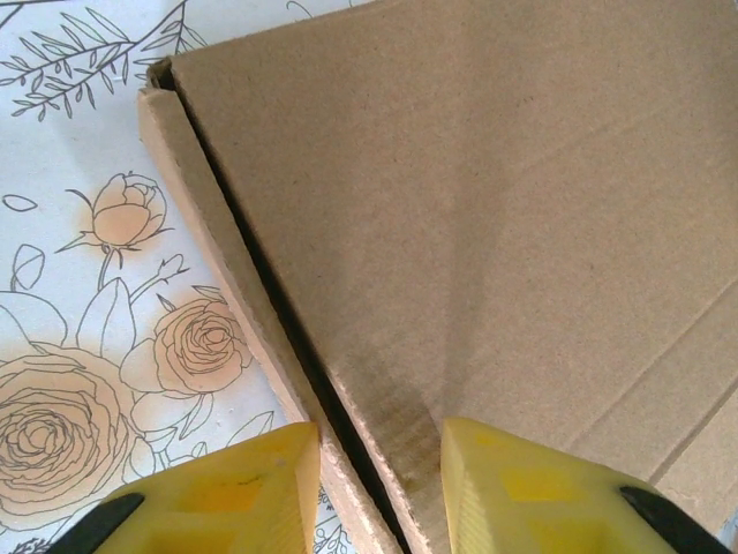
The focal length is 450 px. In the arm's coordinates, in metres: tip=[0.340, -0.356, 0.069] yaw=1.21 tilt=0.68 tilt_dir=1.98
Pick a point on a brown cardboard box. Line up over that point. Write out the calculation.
Brown cardboard box: pixel (477, 195)
Spot straight below the gripper: (381, 442)
Gap right in the image ~ 0.027 m
Gap up in the image ~ 0.053 m
Image right, in the arm's axes = (cos(yaw), sin(yaw)) = (cos(1.21), sin(1.21)) = (0.353, 0.936)
Image up, in the arm's axes = (-sin(yaw), cos(yaw)) = (-0.936, 0.353)
Move = gap right * image right + gap up * image up = 0.027 * (0.353, 0.936) + 0.053 * (-0.936, 0.353) = (-0.040, 0.044) m
Target = tip + move = (0.340, -0.356) + (-0.040, 0.044) = (0.300, -0.312) m
Length of the move = sqrt((-0.040)**2 + 0.044**2) = 0.059 m
Already lined up (within 0.02 m)? 0.059 >= 0.02, so no
